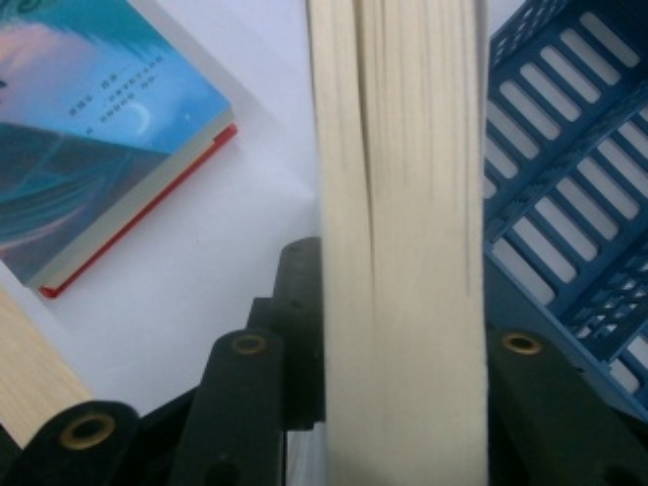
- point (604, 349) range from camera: 23.2 cm
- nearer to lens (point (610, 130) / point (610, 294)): Point (610, 130)
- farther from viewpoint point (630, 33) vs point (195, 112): Point (630, 33)
